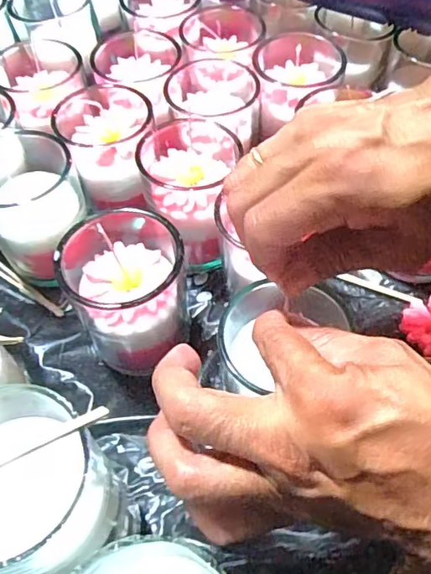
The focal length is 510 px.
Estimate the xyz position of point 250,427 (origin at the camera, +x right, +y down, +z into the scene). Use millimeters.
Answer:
(14, 55, 201)

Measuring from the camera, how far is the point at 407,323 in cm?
35.9

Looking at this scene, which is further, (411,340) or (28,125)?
(28,125)

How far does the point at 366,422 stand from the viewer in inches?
7.32

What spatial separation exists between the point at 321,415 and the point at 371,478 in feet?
0.100

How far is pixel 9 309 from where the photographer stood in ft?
1.246

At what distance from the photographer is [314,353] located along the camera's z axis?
207mm

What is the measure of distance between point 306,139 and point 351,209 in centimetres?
3.6

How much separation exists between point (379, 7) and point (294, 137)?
10.29 inches

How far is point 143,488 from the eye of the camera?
316 mm

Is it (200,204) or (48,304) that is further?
(48,304)

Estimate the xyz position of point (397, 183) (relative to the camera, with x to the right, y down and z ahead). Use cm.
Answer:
(7.2, -4.1, 20.0)

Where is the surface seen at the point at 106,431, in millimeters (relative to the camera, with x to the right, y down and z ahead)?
(-69, 92, 331)

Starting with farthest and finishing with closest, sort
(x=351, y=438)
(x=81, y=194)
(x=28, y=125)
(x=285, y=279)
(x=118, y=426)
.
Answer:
(x=28, y=125) > (x=81, y=194) > (x=118, y=426) > (x=285, y=279) > (x=351, y=438)

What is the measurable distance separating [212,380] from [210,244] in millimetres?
118

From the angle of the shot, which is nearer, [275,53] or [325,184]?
[325,184]

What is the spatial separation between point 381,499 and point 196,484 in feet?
0.232

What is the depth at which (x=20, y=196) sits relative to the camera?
0.381m

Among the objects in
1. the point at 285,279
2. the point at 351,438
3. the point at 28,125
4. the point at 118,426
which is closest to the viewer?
the point at 351,438

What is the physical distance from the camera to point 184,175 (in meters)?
0.354

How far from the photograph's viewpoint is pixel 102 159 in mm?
374

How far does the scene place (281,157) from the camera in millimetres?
222

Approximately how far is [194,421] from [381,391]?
73 mm
